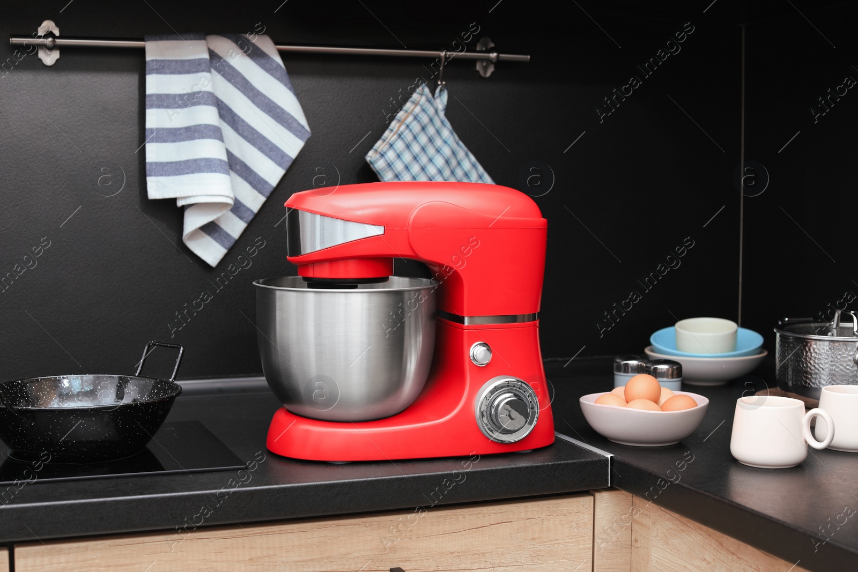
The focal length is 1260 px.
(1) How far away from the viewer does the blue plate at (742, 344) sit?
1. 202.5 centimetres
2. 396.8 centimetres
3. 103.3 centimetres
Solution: 1.
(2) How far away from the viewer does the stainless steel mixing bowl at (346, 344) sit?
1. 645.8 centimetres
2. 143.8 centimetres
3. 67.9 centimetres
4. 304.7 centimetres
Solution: 2.
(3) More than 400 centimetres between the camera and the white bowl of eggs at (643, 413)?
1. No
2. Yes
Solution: 1.
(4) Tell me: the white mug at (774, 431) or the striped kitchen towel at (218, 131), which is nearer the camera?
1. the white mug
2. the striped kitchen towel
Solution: 1.
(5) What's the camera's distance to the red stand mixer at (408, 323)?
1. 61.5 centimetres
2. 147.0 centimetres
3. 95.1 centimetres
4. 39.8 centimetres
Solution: 2.
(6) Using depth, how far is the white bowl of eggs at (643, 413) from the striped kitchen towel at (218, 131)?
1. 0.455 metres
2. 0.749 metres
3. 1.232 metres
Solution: 2.
